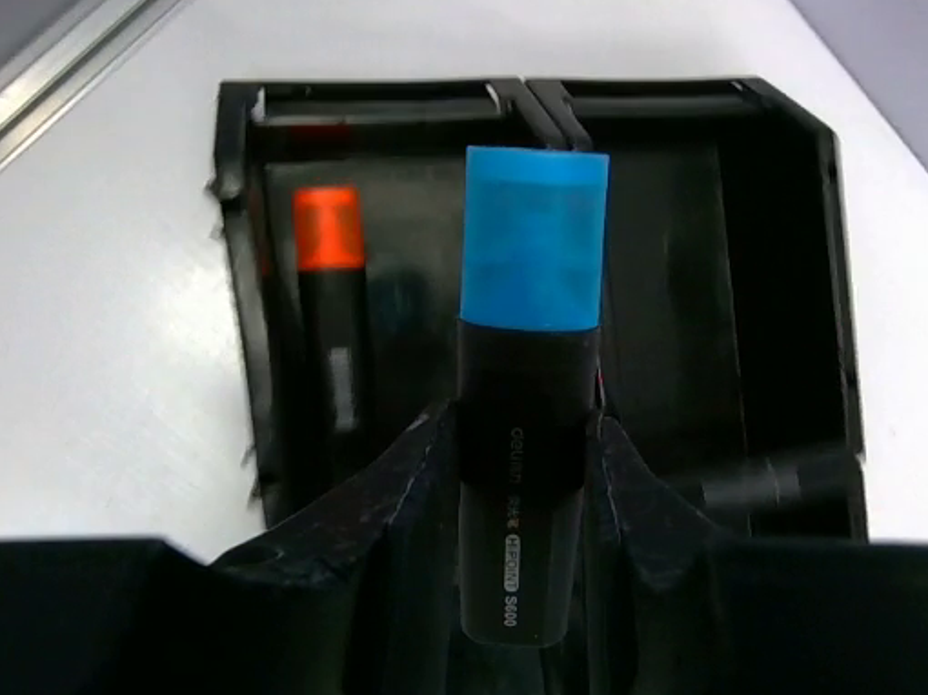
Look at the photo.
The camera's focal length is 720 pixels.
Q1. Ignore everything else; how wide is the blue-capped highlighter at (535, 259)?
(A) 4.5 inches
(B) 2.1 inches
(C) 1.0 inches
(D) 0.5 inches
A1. C

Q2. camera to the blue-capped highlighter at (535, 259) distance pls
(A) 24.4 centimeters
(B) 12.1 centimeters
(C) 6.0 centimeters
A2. B

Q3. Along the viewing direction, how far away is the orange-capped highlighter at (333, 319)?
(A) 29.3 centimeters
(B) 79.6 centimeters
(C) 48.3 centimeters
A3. A

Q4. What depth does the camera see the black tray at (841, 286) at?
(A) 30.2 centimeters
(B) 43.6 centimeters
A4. A

